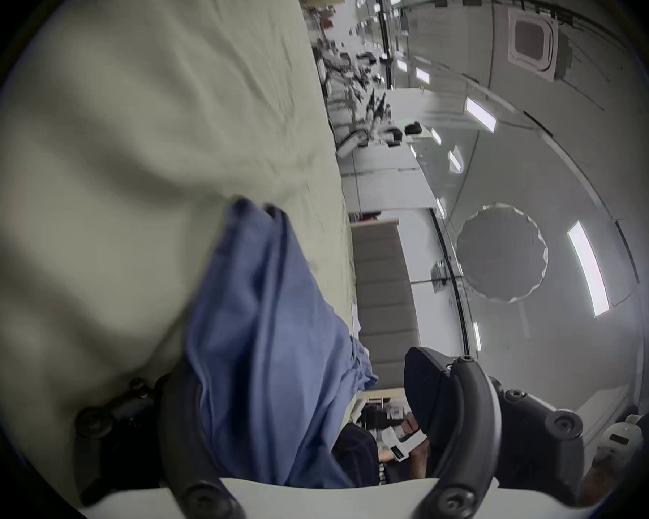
the surface at (332, 85) distance from viewpoint:
379 cm.
the surface at (405, 296) compared to the surface at (386, 208), nearer:
The surface at (405, 296).
the surface at (197, 101) distance from viewpoint:
9 cm.
distance from camera to the surface at (502, 258):
119 cm.
depth excess of the surface at (448, 144) over the surface at (247, 95):
660 cm.
the surface at (502, 258) / the surface at (247, 95) distance:
180 cm.
